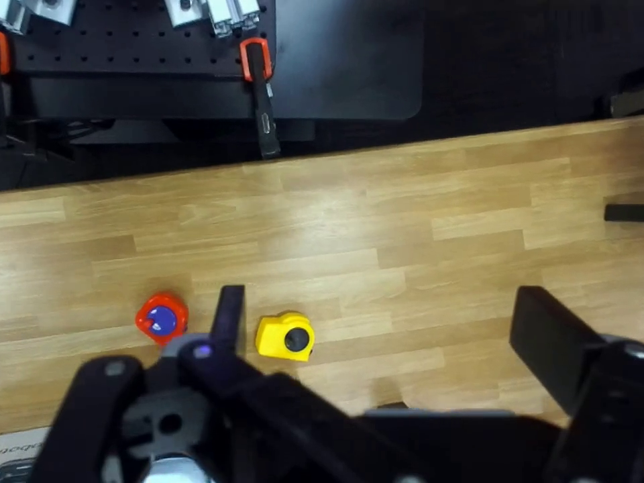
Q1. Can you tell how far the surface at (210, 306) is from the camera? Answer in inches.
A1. 23.0 inches

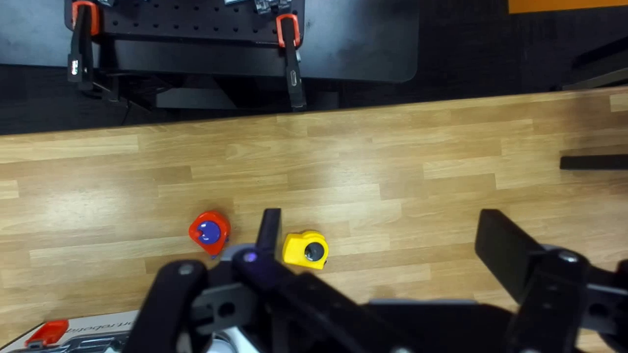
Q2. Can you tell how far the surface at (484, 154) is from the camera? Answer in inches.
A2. 22.5 inches

